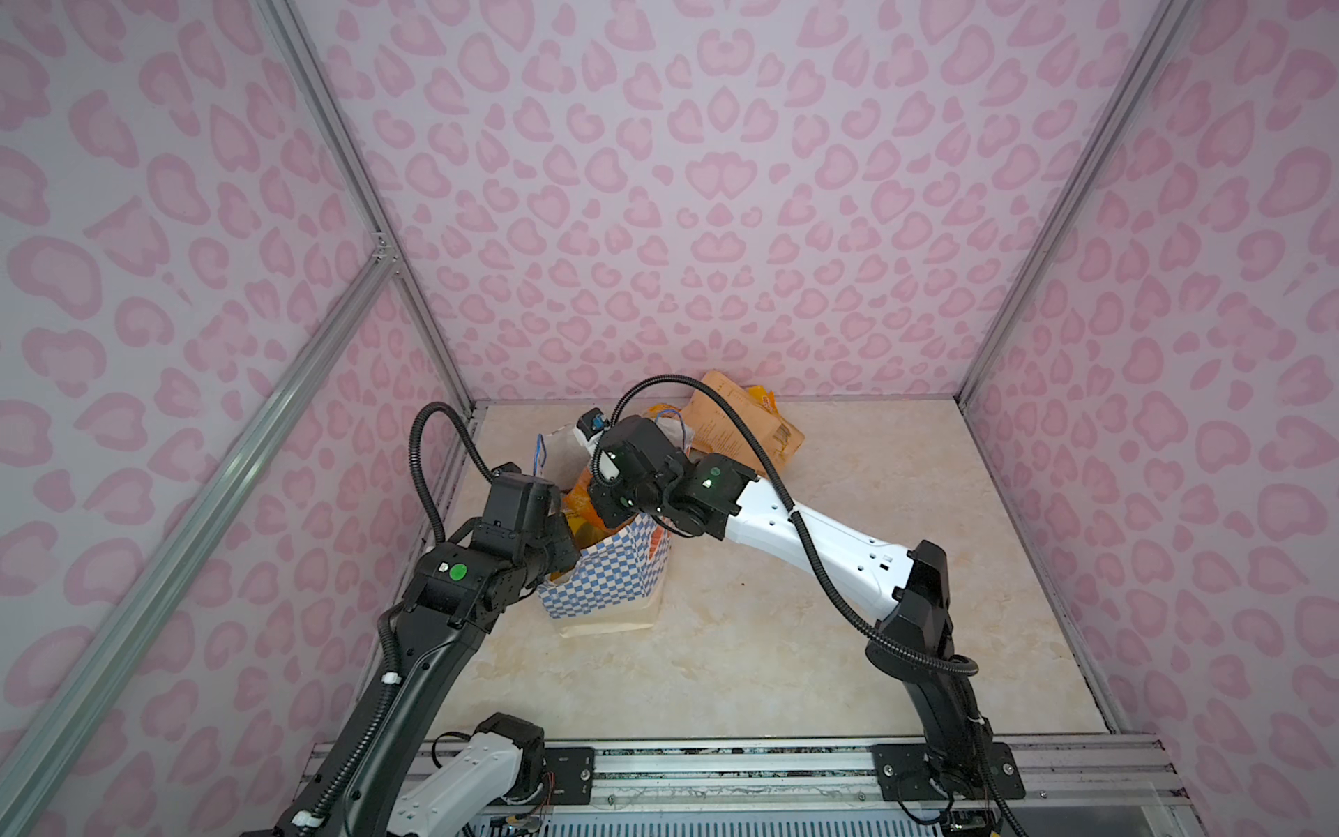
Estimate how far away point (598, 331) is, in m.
1.113
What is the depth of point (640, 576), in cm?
78.6
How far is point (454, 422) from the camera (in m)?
0.580
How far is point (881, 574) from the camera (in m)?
0.492
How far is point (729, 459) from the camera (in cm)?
56.8
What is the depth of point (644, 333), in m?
1.122
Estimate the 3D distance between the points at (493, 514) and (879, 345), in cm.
93.2
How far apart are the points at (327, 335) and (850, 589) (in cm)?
79.9
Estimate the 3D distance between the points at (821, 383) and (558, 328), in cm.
61.7
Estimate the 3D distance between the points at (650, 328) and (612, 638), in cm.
62.1
